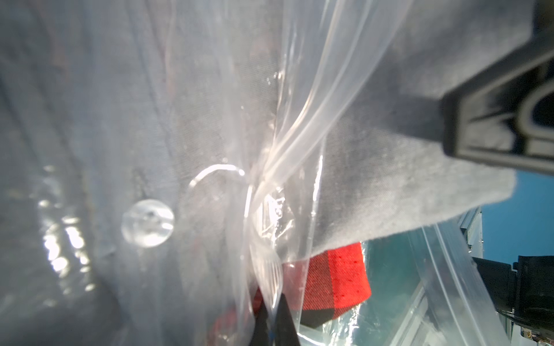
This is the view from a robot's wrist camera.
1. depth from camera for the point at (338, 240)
Somewhere near 10.9 cm.
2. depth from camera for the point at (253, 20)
Somewhere near 7.3 cm.
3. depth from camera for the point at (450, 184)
Somewhere near 6.6 cm.
